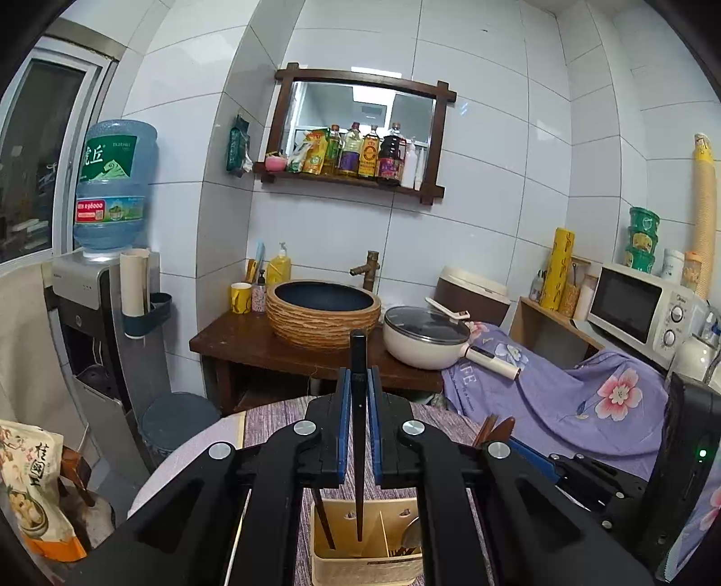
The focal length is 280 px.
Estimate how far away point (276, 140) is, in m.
0.97
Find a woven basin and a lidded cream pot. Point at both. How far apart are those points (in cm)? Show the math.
Woven basin: pixel (322, 313), depth ≈ 74.8 cm
Lidded cream pot: pixel (426, 336), depth ≈ 76.3 cm
Difference in the image plane ≈ 29.6 cm
Depth difference = 76.3 - 74.8 = 1.5 cm
Distance = √(difference in the image plane² + depth difference²) = √(29.6² + 1.5²) = 29.6 cm
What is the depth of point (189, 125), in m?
0.60
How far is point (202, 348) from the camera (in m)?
0.74
